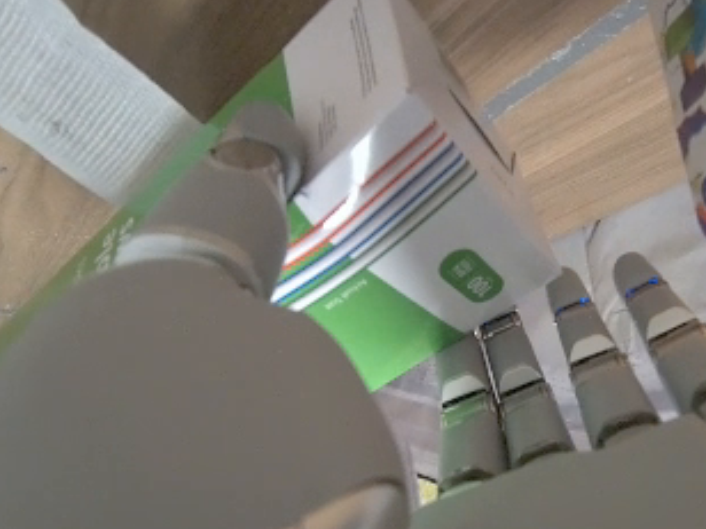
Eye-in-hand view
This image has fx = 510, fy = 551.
In the real scene, the surface at x=464, y=243 and the surface at x=679, y=62 are separated by three inches, point to point.
By my estimate, the surface at x=406, y=161 is four inches from the camera.
In camera coordinates, the surface at x=322, y=273 has a depth of five inches.
Along the camera's viewing axis, the surface at x=679, y=62 is five inches out.
The distance of the surface at x=344, y=271 from the surface at x=452, y=275 is about one inch.
